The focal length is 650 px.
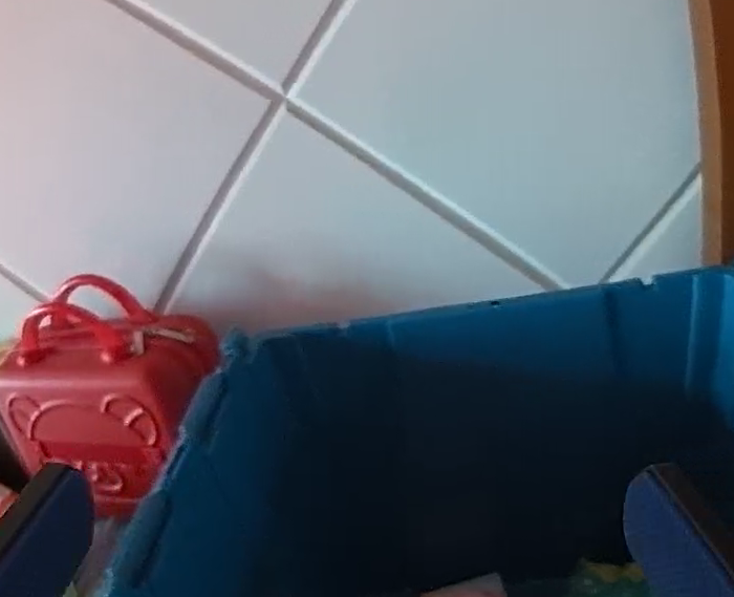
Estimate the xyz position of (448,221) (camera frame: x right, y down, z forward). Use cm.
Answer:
(8.5, -8.0, 67.3)

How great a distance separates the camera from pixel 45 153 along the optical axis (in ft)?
2.254

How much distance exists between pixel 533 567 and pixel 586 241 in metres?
0.340

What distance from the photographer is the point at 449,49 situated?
59.2 cm

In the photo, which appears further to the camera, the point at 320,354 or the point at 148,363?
the point at 148,363

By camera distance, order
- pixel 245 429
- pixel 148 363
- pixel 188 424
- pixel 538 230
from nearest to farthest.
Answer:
pixel 188 424
pixel 245 429
pixel 148 363
pixel 538 230

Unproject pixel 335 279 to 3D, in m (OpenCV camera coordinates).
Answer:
(-0.035, -0.021, 0.719)

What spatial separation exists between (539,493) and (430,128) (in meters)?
0.362

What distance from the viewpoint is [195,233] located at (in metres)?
0.713

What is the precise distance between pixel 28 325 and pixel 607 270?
63.4cm

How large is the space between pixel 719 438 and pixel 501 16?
42.5 cm

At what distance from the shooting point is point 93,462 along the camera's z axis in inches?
25.61

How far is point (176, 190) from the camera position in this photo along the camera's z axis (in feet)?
2.271

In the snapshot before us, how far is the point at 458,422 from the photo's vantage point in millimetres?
485

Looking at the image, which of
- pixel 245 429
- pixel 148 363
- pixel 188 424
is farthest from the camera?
pixel 148 363

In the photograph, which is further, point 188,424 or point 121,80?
point 121,80

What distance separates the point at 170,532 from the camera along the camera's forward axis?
0.307 metres

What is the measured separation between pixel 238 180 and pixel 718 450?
534 mm

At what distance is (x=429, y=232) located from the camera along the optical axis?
68.1cm

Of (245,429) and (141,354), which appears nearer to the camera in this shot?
(245,429)

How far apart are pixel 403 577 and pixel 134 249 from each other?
1.554ft

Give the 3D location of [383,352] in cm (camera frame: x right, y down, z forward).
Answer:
(1.2, 3.9, 46.6)

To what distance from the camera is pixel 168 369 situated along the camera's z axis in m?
0.605
